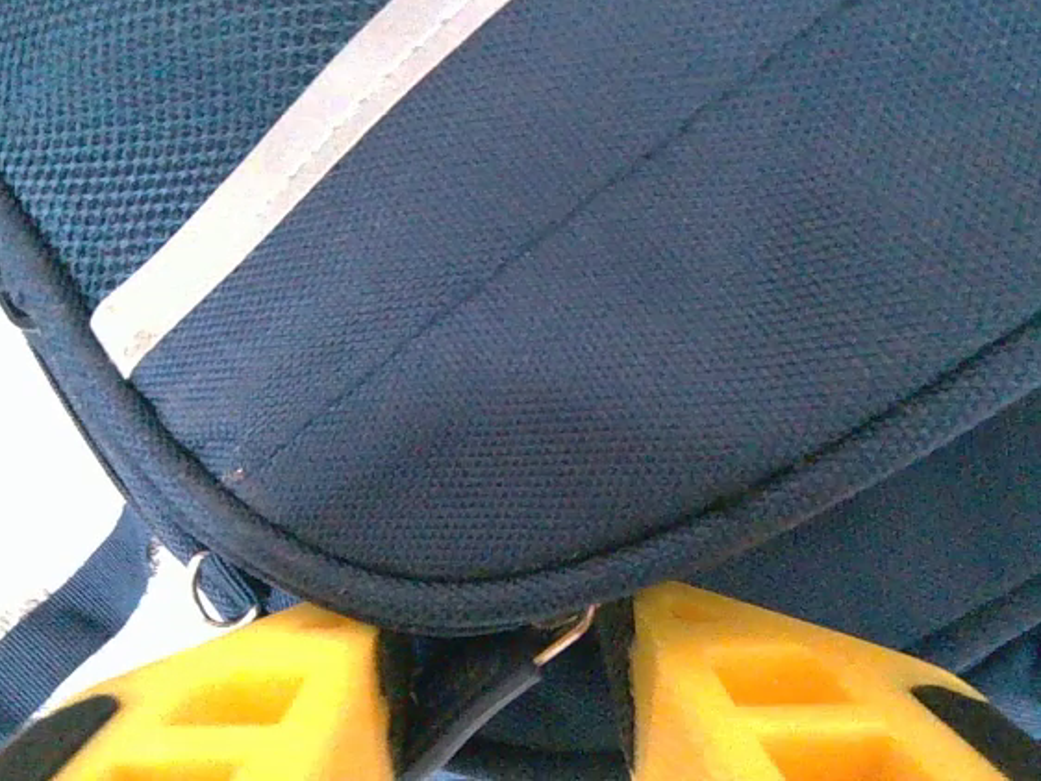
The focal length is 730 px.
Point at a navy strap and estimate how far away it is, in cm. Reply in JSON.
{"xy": [54, 641], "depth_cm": 22.6}
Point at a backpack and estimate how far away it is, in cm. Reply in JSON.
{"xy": [486, 263], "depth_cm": 6.8}
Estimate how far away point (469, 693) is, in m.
0.078
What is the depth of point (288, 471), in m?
0.073
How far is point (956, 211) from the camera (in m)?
0.064
